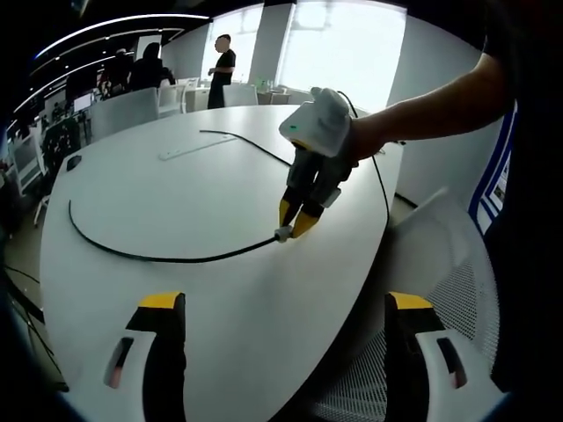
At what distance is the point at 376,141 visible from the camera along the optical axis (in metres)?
0.218

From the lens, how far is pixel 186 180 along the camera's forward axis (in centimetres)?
38.8

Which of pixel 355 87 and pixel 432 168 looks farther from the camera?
pixel 355 87

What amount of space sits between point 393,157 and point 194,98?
3459 millimetres

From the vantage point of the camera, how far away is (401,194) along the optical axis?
2.170 meters

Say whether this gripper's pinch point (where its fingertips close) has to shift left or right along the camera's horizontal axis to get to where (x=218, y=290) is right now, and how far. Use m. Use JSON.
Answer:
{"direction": "left", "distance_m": 0.090}

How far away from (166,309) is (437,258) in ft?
1.217

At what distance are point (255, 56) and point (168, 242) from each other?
362.2cm

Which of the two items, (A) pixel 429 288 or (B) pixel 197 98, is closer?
(A) pixel 429 288

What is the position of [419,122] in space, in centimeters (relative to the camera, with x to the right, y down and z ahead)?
(19.6, -13.2, 19.4)

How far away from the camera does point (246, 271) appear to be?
251 mm

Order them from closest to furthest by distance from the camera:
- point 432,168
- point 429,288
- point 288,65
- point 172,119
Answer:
point 429,288 → point 172,119 → point 432,168 → point 288,65

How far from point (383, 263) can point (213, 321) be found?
0.335m

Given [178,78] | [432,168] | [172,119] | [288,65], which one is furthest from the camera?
[178,78]

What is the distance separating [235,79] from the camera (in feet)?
9.802

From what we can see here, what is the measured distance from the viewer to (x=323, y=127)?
17.8 centimetres

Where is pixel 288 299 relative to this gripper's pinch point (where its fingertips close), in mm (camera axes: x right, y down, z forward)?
(1, 56, 113)

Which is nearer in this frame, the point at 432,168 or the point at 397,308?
the point at 397,308

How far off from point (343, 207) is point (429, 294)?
0.272 m

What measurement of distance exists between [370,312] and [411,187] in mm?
2414

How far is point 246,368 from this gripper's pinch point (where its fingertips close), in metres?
0.126

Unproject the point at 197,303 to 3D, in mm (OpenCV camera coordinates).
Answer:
(-110, 115, 196)

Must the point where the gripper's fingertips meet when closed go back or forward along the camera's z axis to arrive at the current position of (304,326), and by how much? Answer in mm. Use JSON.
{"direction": "forward", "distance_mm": 86}

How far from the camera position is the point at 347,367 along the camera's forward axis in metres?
0.173

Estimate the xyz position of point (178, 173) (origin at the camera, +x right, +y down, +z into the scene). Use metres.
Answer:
(-0.267, -0.099, 0.406)

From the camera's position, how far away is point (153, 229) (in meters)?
0.264

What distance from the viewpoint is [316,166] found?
0.257 metres
